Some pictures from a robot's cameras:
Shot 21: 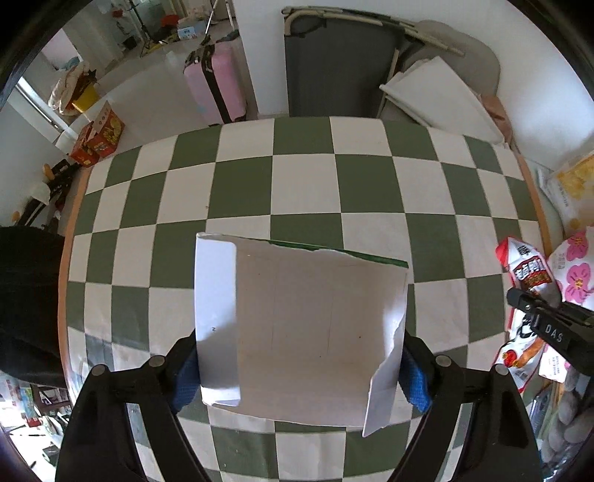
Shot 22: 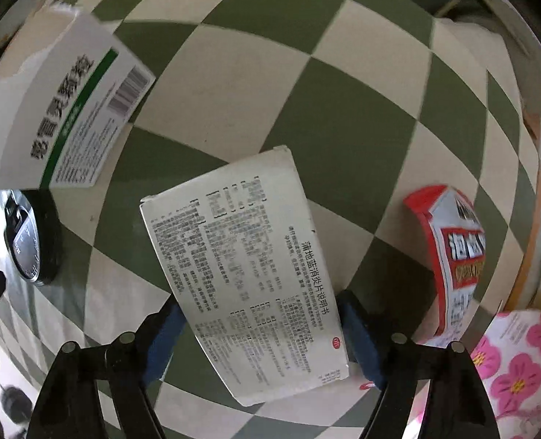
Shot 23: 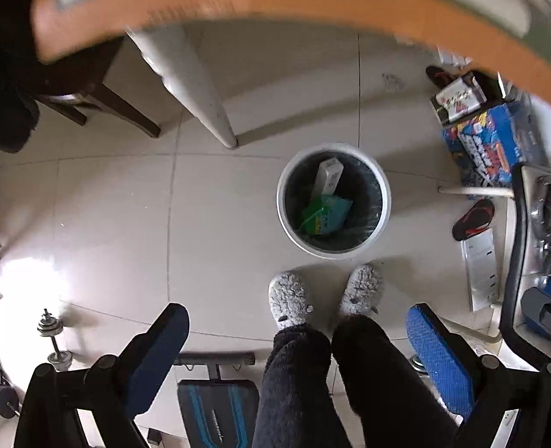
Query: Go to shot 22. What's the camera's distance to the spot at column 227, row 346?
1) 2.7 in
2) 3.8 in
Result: 2
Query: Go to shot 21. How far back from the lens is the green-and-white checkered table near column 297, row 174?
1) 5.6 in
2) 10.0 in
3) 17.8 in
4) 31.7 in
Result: 2
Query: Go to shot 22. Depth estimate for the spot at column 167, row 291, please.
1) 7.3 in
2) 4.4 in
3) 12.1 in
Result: 2
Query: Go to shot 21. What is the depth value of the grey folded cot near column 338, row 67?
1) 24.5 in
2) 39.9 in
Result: 1
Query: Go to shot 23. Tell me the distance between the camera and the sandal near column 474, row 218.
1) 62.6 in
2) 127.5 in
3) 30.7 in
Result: 3
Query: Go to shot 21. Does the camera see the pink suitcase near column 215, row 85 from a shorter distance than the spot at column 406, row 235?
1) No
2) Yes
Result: 1
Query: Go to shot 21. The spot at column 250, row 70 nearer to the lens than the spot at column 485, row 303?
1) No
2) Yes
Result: 1
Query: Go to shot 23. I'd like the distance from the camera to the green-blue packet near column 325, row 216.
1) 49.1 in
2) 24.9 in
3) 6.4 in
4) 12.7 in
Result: 2
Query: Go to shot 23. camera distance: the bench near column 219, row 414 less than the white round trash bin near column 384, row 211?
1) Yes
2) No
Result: 2
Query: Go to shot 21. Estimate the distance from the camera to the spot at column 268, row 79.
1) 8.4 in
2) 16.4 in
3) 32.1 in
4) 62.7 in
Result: 3
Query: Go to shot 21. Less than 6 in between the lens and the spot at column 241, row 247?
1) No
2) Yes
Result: 2
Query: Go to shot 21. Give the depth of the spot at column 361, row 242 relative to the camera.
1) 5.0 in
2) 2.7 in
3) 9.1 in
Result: 3
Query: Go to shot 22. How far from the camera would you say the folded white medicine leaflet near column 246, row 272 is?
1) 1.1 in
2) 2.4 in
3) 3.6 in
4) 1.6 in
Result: 3
